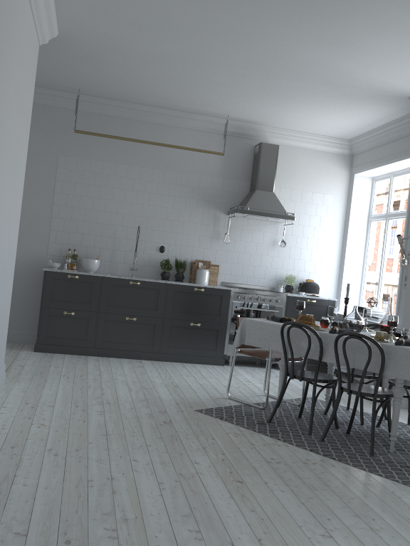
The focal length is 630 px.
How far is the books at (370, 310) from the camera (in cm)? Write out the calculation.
Endpoints: (355, 306), (385, 310)
True size ≈ 39.8 cm
Size in the image = √((385 − 355)² + (310 − 306)²) = 30 px
Depth = focal length × true size / size in the image = 630 × 39.8 / 30 = 835.8 cm
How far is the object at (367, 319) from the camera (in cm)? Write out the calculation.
Endpoints: (369, 307), (367, 331)
True size ≈ 22.3 cm
Size in the image = √((369 − 367)² + (331 − 307)²) = 24 px
Depth = focal length × true size / size in the image = 630 × 22.3 / 24 = 585.4 cm
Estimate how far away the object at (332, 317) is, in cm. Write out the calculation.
Endpoints: (330, 305), (333, 333)
True size ≈ 24.9 cm
Size in the image = √((333 − 330)² + (333 − 305)²) = 28 px
Depth = focal length × true size / size in the image = 630 × 24.9 / 28 = 560.2 cm
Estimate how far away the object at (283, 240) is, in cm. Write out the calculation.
Endpoints: (284, 224), (284, 247)
True size ≈ 33.3 cm
Size in the image = 247 − 224 = 23 px
Depth = focal length × true size / size in the image = 630 × 33.3 / 23 = 912.1 cm
